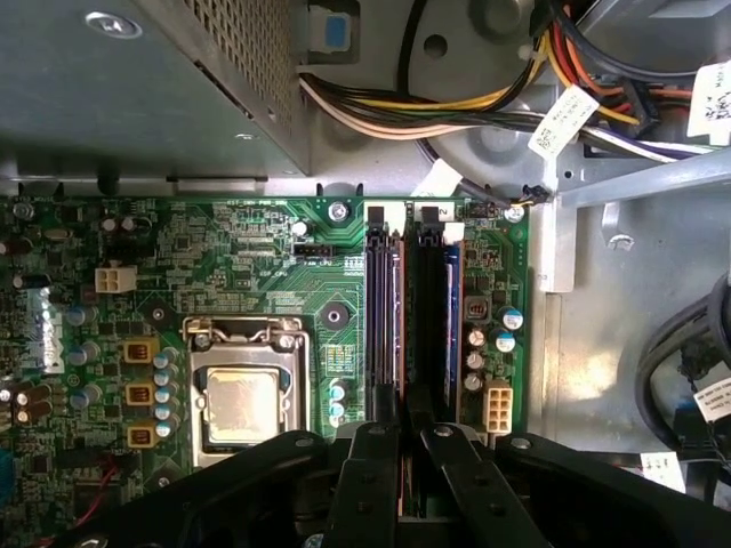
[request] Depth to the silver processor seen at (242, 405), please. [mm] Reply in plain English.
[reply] It's roughly 189 mm from the lens.
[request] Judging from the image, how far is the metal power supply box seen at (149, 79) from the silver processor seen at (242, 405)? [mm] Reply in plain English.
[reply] About 143 mm apart.
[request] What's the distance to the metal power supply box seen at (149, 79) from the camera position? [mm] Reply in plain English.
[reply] Depth: 77 mm.
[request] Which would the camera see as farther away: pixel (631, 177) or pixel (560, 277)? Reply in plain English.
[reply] Pixel (560, 277) is more distant.
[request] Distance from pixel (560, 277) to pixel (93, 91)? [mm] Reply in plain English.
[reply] Estimated: 176 mm.
